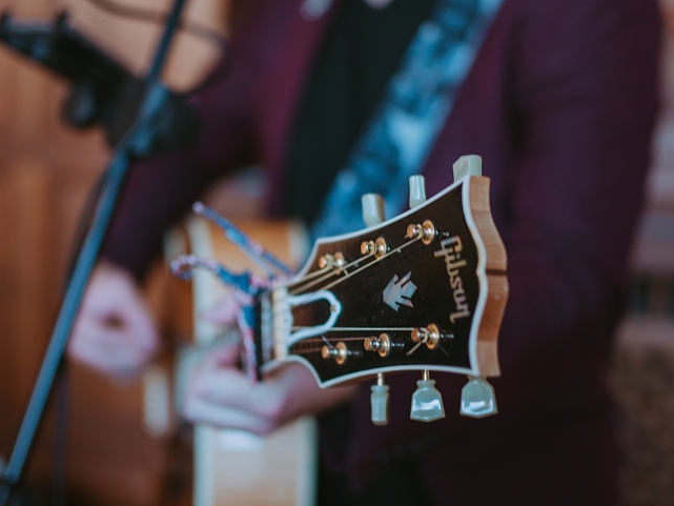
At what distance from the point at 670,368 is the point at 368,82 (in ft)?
3.76

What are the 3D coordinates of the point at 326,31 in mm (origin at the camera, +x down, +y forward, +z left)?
(-273, 1026, 12)

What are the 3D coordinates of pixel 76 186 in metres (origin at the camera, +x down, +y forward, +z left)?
(-0.17, 2.12, 0.65)

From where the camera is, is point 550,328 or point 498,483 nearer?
point 550,328

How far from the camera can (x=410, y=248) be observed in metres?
0.46

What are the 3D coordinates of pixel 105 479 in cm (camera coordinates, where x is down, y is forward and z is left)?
(57, 210, 58)

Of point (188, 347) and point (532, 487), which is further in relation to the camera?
point (188, 347)

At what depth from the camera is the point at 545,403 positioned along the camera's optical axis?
2.67 feet

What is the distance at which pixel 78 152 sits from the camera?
2.11 metres

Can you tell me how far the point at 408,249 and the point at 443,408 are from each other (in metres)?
0.09

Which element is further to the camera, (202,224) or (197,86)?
(202,224)

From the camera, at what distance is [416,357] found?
44 centimetres

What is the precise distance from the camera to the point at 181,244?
1.17 metres

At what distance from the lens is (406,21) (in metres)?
0.92

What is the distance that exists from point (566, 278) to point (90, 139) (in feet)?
5.43

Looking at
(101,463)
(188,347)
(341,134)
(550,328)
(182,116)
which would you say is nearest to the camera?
(550,328)

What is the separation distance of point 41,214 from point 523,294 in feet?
5.96

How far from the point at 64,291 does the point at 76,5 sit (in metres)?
1.47

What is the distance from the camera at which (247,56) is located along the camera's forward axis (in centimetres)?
121

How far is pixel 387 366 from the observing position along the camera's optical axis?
46cm

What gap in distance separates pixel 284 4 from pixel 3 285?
1.40 m

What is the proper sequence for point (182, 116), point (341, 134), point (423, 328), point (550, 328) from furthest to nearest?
point (341, 134), point (182, 116), point (550, 328), point (423, 328)

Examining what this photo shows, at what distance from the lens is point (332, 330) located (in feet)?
1.67
